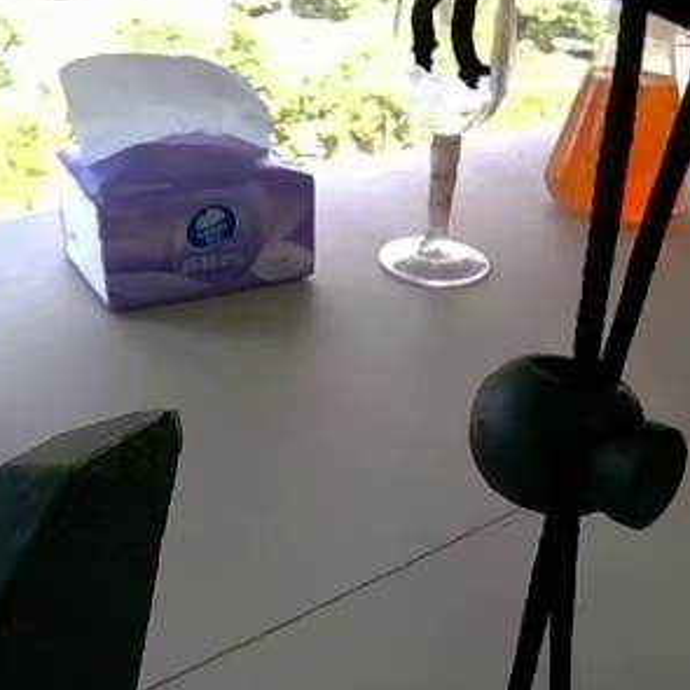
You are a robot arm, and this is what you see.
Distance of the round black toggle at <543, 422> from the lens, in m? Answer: 0.101 m.
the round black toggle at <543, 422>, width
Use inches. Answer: Somewhere near 0.6 in.
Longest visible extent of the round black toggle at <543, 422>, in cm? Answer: About 2.5 cm.
